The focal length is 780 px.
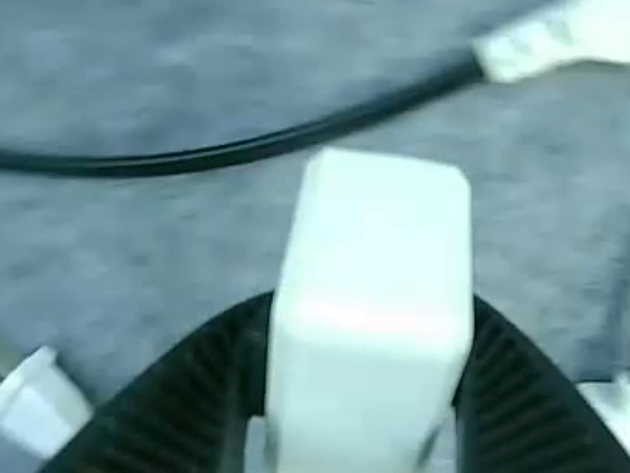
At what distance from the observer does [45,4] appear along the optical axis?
0.147 metres

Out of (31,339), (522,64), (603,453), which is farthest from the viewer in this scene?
(31,339)

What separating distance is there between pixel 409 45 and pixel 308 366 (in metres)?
0.071

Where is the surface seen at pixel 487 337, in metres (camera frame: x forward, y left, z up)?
(0.112, -0.025, -0.015)

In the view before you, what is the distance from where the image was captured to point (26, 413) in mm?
194

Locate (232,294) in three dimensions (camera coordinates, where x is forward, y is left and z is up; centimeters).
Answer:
(18.3, 1.9, -1.3)

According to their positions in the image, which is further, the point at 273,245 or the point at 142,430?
the point at 273,245

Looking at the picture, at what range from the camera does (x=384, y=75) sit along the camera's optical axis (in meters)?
0.149

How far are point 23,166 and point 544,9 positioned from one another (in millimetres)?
110

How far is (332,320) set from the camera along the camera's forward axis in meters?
0.098

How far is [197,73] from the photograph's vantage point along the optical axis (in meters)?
0.152

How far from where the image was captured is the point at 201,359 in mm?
108

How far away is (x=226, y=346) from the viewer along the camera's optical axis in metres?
0.112

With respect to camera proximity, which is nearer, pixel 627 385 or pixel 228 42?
pixel 228 42

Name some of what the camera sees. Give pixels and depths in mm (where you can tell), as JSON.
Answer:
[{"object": "smaller white plug", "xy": [26, 399], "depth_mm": 192}, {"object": "white socket block", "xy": [371, 278]}]

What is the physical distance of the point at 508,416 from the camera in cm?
9.8

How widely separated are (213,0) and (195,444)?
0.274 ft
